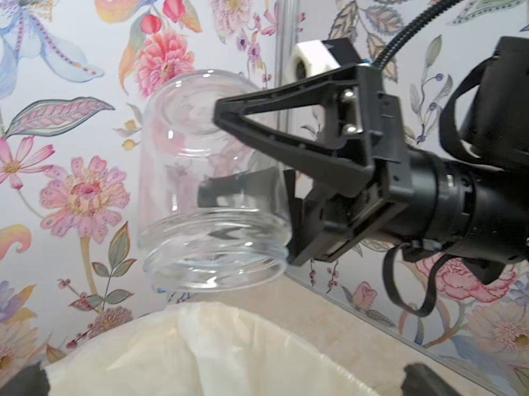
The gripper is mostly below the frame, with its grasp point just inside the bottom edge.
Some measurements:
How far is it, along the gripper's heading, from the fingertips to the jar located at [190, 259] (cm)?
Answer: 8.6 centimeters
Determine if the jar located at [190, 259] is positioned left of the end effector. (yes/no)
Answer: Yes
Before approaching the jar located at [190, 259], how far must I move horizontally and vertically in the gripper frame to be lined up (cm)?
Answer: 1.8 centimeters left, then 2.8 centimeters down
